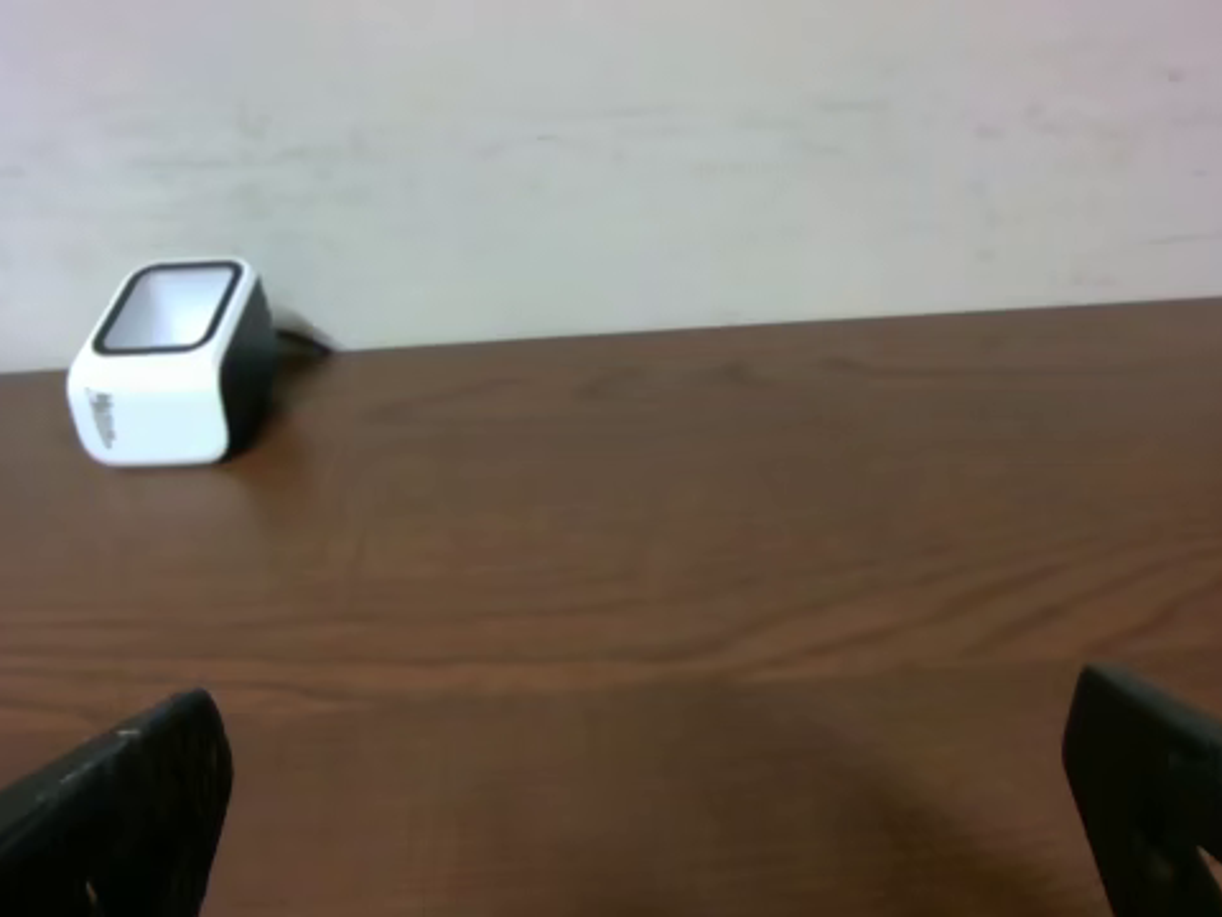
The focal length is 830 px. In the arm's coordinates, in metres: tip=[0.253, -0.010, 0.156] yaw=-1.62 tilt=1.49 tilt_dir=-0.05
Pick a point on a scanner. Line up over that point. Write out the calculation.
Scanner: pixel (169, 365)
Going straight down, the gripper lands: below the picture
Gap right in the picture ≈ -0.261 m
Gap up in the picture ≈ 0.350 m
Picture right, in the arm's axes = (cos(yaw), sin(yaw)) = (cos(-1.62), sin(-1.62)) = (-0.049, -0.999)
Picture up, in the arm's axes = (-sin(yaw), cos(yaw)) = (0.999, -0.049)
Move = gap right × picture right + gap up × picture up = -0.261 × (-0.049, -0.999) + 0.350 × (0.999, -0.049) = (0.362, 0.244) m
Goal = tip + move = (0.253, -0.010) + (0.362, 0.244) = (0.615, 0.234) m
Distance to move = √(0.362² + 0.244²) = 0.437 m
Lined up before moving (within 0.02 m)? 0.437 ≥ 0.02, so no
